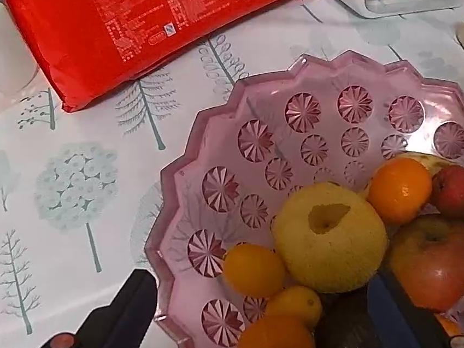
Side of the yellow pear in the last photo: right.
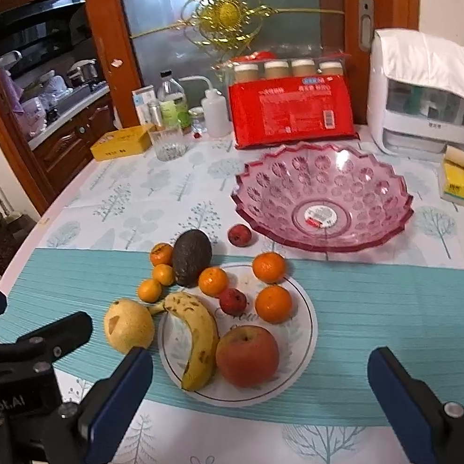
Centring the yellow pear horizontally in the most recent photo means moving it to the right.
